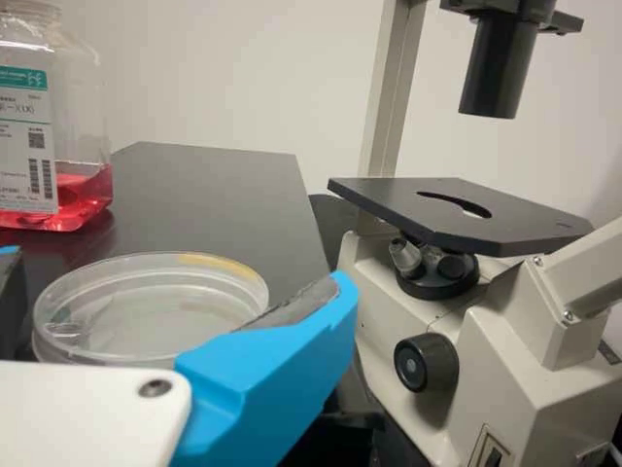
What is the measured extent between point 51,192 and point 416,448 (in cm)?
33.5

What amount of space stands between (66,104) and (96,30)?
2.908 feet

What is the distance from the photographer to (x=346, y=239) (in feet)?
1.540

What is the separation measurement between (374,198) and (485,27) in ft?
0.513

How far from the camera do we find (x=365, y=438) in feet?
0.506

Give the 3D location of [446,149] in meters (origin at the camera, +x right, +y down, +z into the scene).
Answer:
(0.327, -0.202, 1.031)

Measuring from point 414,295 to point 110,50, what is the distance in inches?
38.21

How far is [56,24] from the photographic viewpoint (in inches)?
10.96

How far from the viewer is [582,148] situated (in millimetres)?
583

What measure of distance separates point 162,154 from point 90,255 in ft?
1.157

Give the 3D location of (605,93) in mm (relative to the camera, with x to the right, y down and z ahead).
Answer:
(381, -180, 555)

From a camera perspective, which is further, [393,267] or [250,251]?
[393,267]

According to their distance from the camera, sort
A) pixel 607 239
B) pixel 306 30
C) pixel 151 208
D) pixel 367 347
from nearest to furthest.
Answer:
pixel 607 239 → pixel 151 208 → pixel 367 347 → pixel 306 30

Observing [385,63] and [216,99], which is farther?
[216,99]

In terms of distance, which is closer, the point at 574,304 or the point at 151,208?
the point at 574,304

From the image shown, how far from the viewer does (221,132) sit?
107.5 cm

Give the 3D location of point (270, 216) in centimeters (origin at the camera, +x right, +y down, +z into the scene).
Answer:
(-3.6, -1.4, 37.2)

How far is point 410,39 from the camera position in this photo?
45.6 cm

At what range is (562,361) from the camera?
298mm

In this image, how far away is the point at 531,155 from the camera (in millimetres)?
685

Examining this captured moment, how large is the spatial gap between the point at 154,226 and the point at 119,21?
881 mm

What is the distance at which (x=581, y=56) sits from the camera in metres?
0.587

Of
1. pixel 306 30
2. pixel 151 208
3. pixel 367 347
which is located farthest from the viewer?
pixel 306 30
